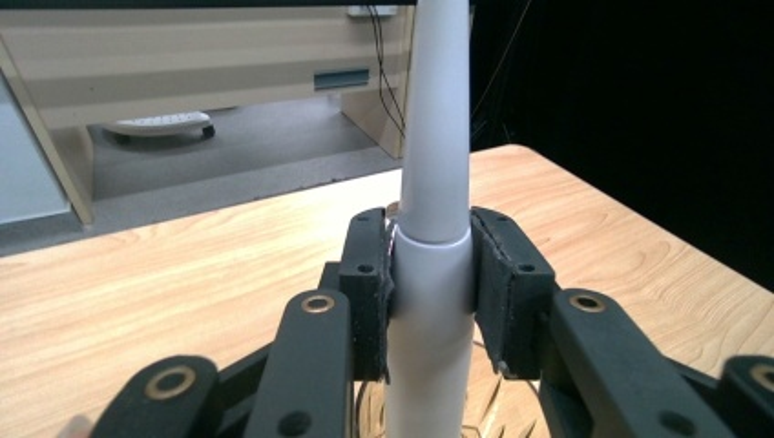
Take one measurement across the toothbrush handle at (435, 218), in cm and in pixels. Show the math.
Real size: about 1.6 cm
Opposite edges: (399, 218), (470, 219)
Apparent size = sqrt((470 - 399)^2 + (219 - 218)^2) = 71 px
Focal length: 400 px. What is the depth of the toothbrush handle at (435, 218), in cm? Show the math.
Distance from the camera = focal length * real size / apparent size = 400 * 1.6 / 71 = 9.0 cm
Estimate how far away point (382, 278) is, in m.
0.079
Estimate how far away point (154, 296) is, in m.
0.310
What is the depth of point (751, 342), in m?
0.316
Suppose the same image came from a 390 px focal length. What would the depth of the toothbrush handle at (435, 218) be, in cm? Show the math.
Distance from the camera = focal length * real size / apparent size = 390 * 1.6 / 71 = 8.8 cm
